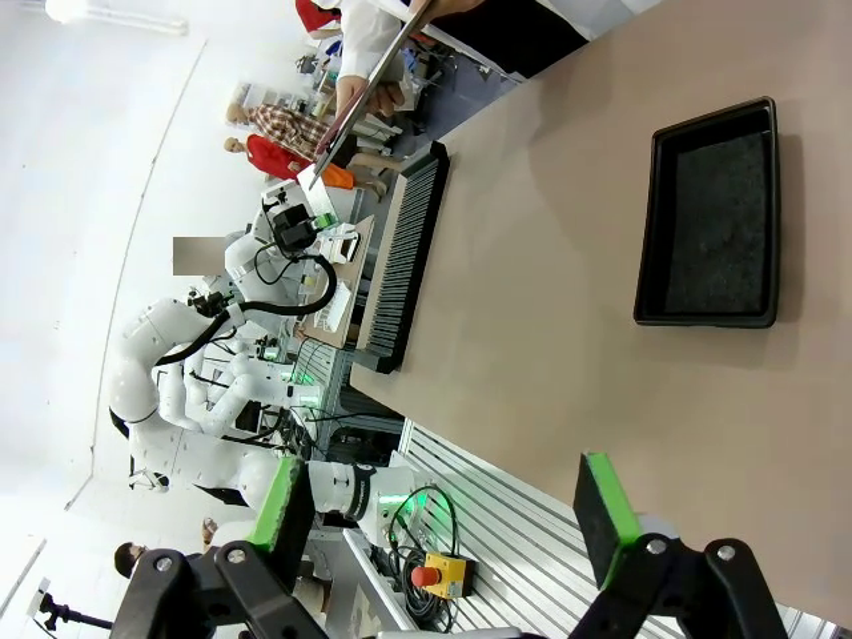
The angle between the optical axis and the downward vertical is 67°.
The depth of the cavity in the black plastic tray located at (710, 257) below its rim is 0.020 m.
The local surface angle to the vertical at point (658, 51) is 90°.
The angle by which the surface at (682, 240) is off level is 1°.
